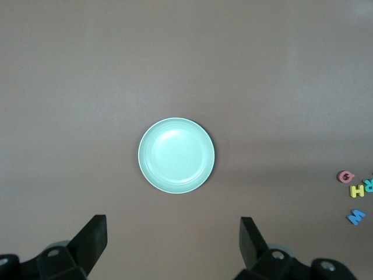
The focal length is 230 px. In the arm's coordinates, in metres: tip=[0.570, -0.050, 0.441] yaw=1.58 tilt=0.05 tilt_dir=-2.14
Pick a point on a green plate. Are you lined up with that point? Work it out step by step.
Green plate: at (176, 154)
Going straight down, the gripper lands at: (191, 155)
Gap right in the image ≈ -0.040 m
Gap up in the image ≈ 0.003 m
Image right, in the arm's axes = (cos(yaw), sin(yaw)) = (cos(1.58), sin(1.58)) = (-0.009, 1.000)
Image up, in the arm's axes = (-sin(yaw), cos(yaw)) = (-1.000, -0.009)
Move = gap right × image right + gap up × image up = -0.040 × (-0.009, 1.000) + 0.003 × (-1.000, -0.009) = (-0.003, -0.040) m
Goal = tip + move = (0.570, -0.050) + (-0.003, -0.040) = (0.567, -0.090) m
Distance to move = √((-0.003)² + (-0.040)²) = 0.040 m
Lined up (within 0.02 m)? 0.040 ≥ 0.02, so no
